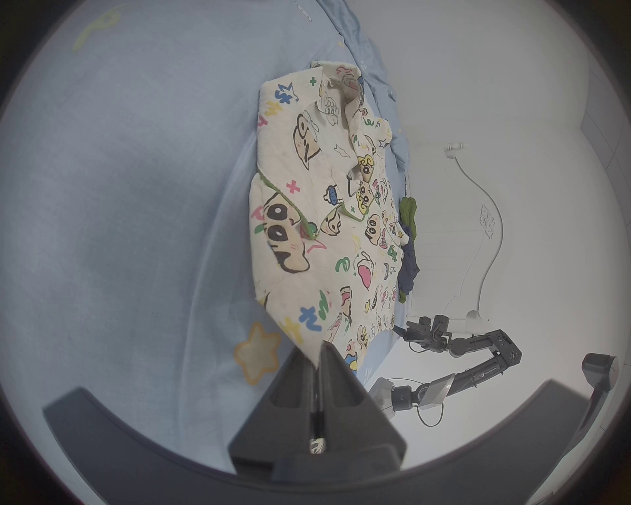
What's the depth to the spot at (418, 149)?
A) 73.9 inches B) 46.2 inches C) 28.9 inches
B
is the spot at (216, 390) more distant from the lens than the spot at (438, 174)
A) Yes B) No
B
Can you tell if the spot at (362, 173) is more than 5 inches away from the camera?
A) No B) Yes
B
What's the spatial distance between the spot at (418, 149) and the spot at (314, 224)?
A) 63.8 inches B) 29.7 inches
A
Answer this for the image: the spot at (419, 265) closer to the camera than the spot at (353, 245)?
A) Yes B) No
B
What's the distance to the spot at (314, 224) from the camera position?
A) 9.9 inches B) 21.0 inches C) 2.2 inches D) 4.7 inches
D
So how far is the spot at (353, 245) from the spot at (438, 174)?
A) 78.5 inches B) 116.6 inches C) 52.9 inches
C
